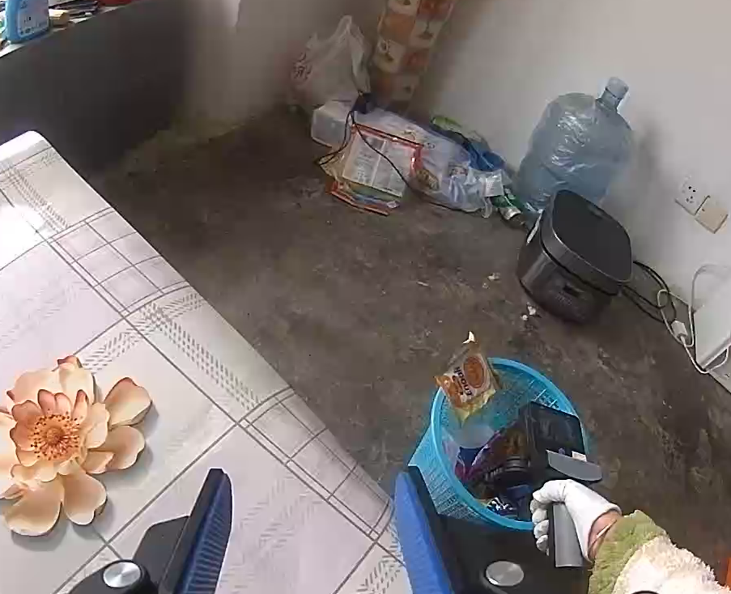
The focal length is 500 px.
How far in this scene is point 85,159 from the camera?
995mm

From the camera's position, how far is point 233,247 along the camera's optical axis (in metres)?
1.015

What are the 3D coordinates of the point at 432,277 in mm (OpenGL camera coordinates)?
(151, 44, -1113)

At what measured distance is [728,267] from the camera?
1289mm

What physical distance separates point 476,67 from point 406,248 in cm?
72.1

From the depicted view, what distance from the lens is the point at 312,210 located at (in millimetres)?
1155

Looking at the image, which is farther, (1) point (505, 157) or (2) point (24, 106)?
(1) point (505, 157)

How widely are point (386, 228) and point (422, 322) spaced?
0.916ft

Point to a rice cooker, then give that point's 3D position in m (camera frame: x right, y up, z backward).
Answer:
(576, 267), at (0.458, 0.073, -1.012)

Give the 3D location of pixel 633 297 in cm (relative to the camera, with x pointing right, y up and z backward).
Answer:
(79.9, 2.0, -133.1)

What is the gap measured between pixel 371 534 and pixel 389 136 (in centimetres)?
116.1

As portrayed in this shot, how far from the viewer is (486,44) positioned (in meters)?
1.369

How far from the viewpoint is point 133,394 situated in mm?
253

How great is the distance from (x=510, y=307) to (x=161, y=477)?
100.2 centimetres

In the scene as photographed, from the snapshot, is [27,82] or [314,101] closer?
[27,82]

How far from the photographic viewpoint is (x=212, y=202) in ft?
3.568

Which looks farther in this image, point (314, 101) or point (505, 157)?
point (505, 157)

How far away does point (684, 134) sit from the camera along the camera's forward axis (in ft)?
3.886
